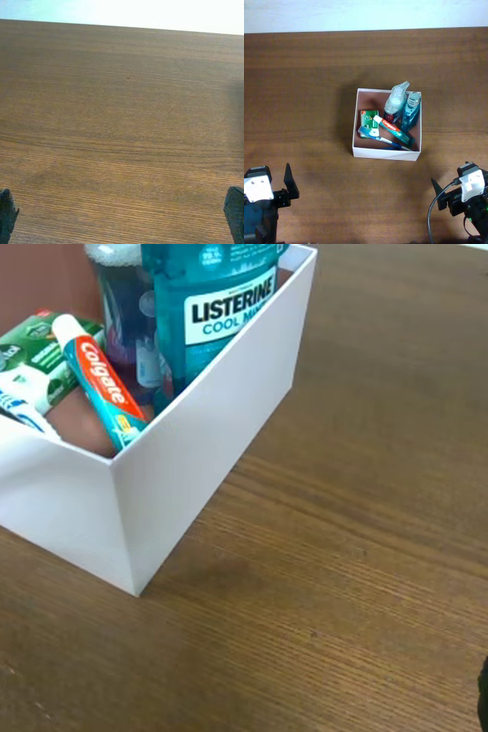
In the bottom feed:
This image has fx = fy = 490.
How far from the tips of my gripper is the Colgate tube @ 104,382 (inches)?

Around 8.7 in, I'd say.

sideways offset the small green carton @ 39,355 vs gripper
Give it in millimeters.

114 mm to the left.

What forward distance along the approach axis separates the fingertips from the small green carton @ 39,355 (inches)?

9.5 in in the pointing direction.

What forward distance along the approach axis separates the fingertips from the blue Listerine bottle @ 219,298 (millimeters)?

165 mm from the fingertips.

